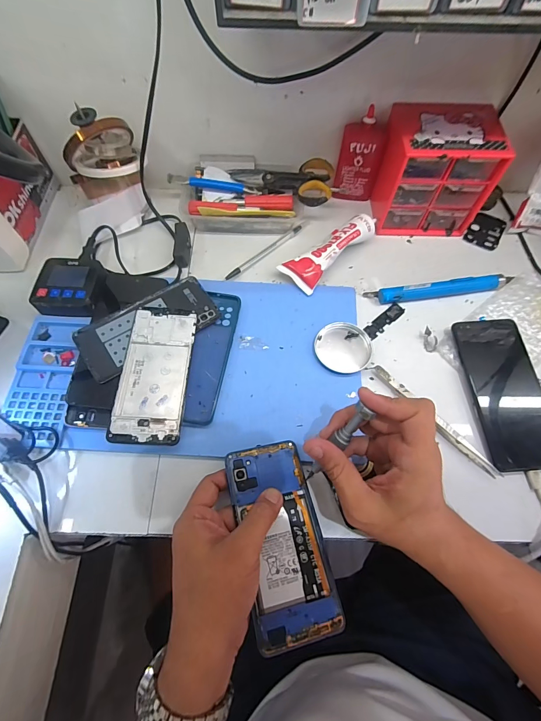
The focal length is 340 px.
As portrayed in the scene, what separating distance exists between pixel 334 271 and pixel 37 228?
0.418m

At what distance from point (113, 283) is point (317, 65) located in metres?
0.343

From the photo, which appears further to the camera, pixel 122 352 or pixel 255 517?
pixel 122 352

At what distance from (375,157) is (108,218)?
369mm

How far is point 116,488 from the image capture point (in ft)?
1.110

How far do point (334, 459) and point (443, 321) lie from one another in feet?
0.833

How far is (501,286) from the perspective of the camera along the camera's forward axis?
1.432 ft

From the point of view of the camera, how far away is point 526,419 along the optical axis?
1.187ft

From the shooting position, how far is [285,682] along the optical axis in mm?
387

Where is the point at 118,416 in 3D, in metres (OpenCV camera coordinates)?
(-0.153, 0.056, 0.343)

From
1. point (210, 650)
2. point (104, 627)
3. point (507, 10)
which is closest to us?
point (210, 650)

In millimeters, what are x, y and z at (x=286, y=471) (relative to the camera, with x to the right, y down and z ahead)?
(15, 107, 330)

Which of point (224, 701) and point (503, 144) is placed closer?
point (224, 701)

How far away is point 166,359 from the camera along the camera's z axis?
0.373 metres

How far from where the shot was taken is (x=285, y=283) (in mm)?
447

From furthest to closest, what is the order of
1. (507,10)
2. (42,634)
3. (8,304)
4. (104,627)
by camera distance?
(104,627) > (8,304) > (42,634) > (507,10)

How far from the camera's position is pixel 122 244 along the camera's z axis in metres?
0.466

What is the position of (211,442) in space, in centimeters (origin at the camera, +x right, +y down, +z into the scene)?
(-6.0, 8.4, 35.1)

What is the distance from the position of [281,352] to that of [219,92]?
1.104ft

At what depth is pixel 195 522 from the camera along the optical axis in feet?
0.923

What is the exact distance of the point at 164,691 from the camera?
0.232m

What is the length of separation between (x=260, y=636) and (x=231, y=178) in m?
0.523

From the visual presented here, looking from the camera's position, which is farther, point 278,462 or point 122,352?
point 122,352
